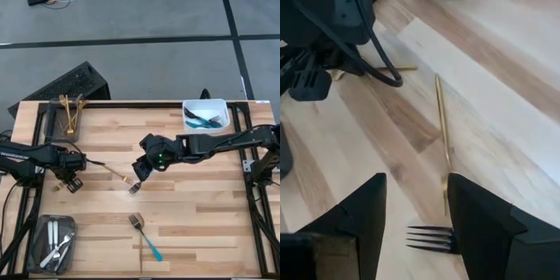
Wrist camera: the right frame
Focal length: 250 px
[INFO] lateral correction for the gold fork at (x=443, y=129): right
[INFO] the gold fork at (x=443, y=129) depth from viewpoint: 12.3 in
